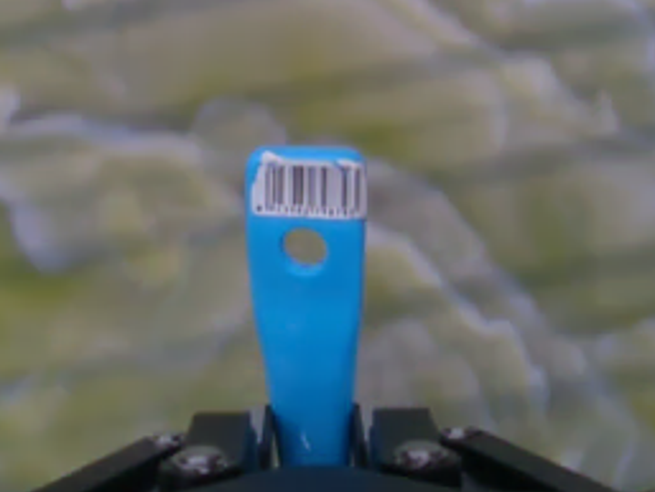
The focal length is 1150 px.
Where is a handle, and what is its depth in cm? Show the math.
Pixel: (307, 296)
Edges: (253, 305), (363, 305)
Apparent size = 363 − 253 = 110 px
True size ≈ 1.5 cm
Depth = focal length × true size / apparent size = 1150 × 1.5 / 110 = 15.7 cm
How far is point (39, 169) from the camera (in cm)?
39.6
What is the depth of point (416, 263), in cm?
39.6
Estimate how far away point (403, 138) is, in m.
0.396
